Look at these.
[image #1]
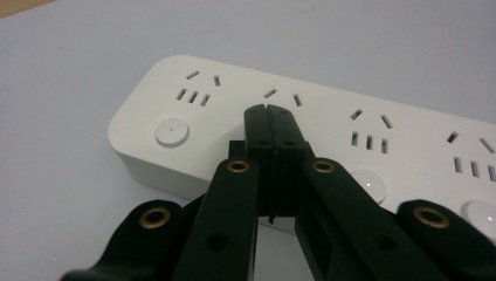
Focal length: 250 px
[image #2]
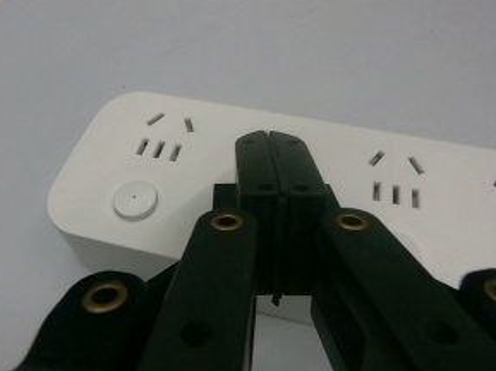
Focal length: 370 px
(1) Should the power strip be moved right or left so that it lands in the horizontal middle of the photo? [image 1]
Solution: Left.
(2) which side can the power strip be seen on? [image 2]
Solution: Right.
